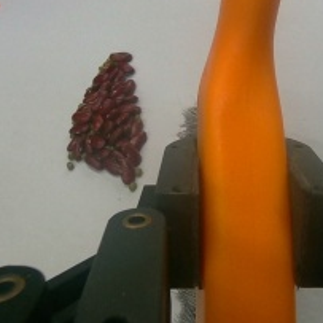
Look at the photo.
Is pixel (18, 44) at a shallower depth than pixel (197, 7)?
no
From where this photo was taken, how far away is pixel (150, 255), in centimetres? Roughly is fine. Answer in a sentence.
The distance between the lens and pixel (150, 255) is 6 centimeters.
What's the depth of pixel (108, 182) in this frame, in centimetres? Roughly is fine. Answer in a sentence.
The range from the camera to pixel (108, 182) is 22 centimeters.
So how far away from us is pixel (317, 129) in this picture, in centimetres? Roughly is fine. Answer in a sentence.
The z-distance from the camera to pixel (317, 129) is 19 centimeters.
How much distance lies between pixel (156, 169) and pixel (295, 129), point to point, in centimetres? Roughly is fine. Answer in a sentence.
The Euclidean distance from pixel (156, 169) to pixel (295, 129) measures 9 centimeters.
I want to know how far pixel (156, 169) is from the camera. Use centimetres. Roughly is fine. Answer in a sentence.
From where the picture was taken, pixel (156, 169) is about 21 centimeters away.
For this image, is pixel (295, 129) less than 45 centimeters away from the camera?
yes
